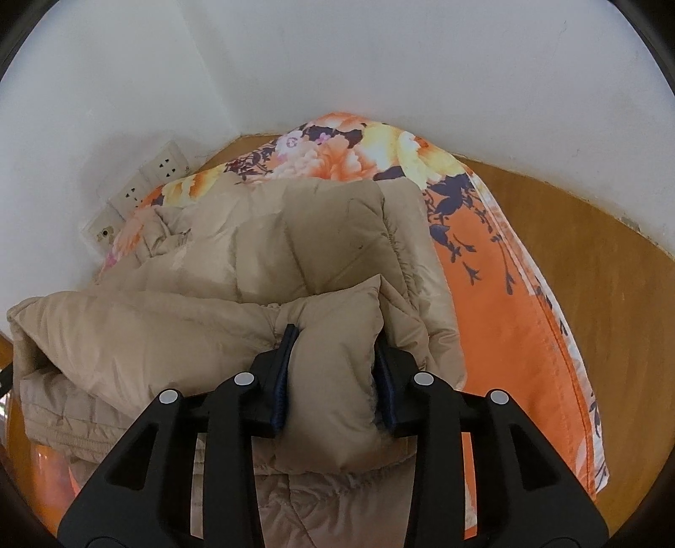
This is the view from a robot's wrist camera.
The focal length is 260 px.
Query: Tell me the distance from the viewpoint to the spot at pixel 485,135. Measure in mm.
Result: 228
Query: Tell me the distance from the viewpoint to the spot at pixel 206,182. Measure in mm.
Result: 358
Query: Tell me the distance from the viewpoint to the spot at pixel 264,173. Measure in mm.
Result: 332
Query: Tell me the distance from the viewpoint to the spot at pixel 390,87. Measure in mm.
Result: 252
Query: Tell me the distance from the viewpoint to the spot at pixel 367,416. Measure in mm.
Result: 75
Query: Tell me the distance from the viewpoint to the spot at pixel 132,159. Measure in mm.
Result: 353
